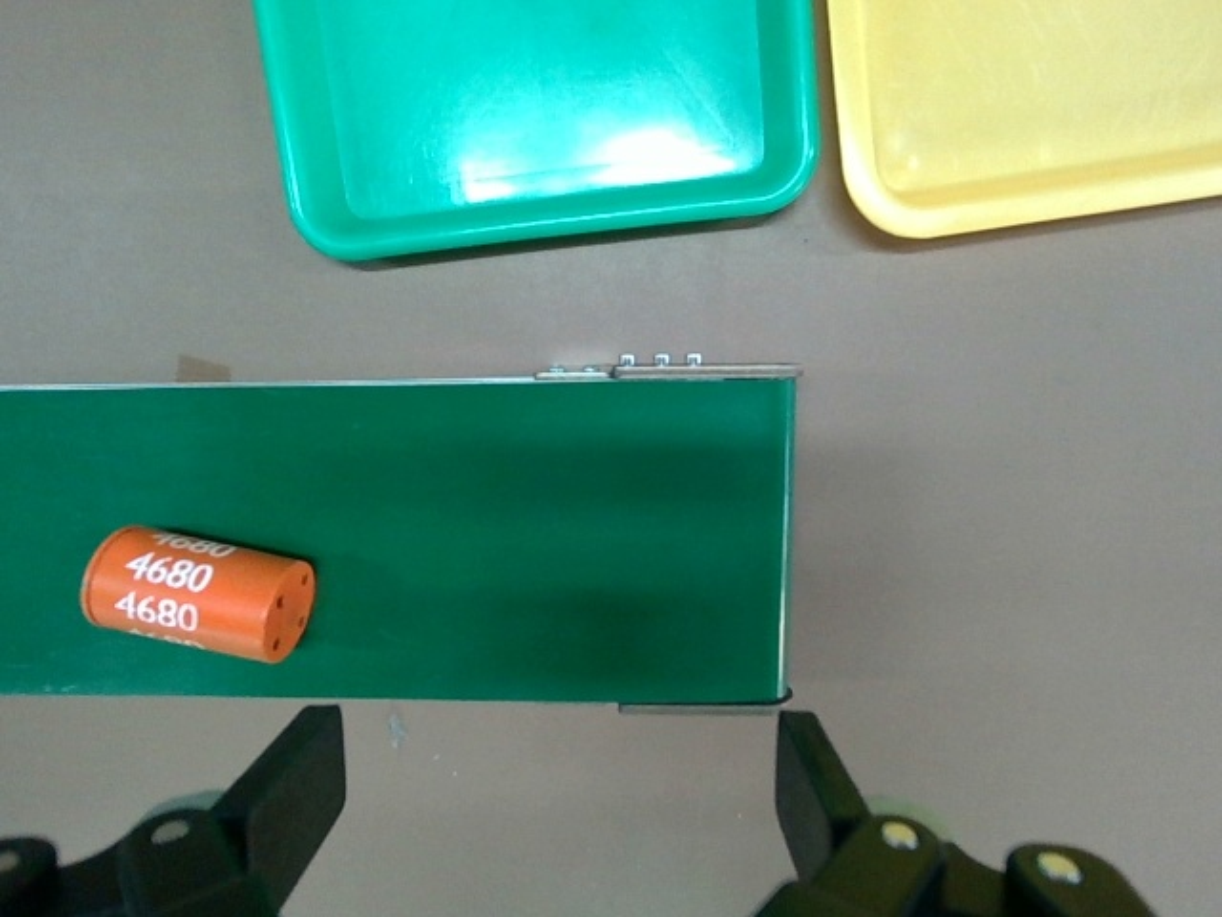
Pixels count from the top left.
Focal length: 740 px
[request] Between the conveyor belt seen at (516, 537) and the orange cylinder seen at (199, 595), what's the distance in cm?
[reply] 13.3 cm
[request] Let me know the depth of the conveyor belt. Answer in cm.
[reply] 33.0 cm
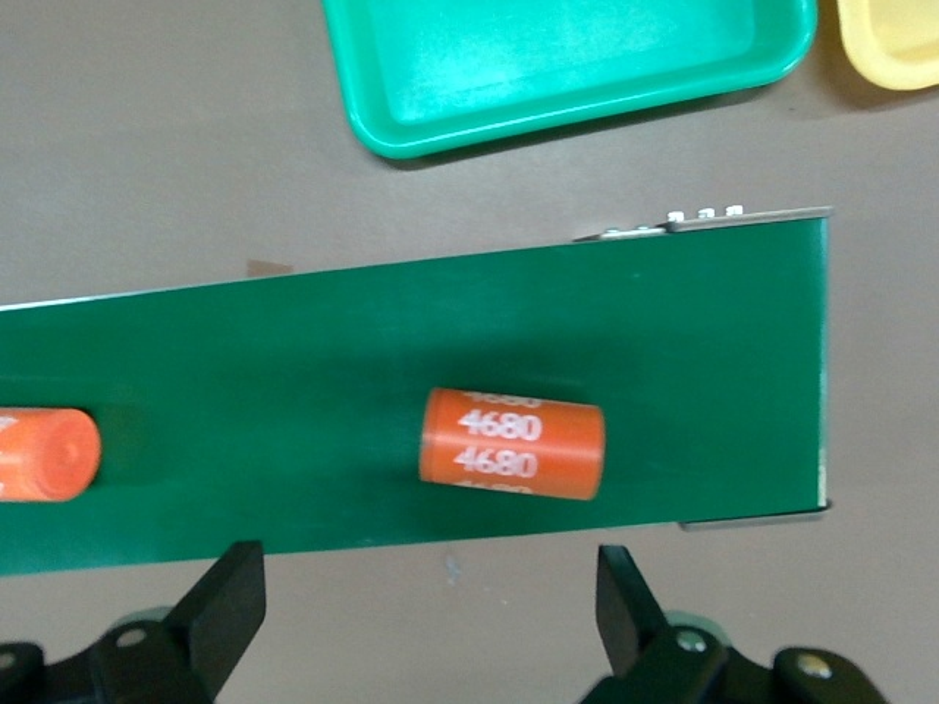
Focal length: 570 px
[request] Let me know the depth of the orange cylinder. Answer in cm.
[reply] 24.8 cm
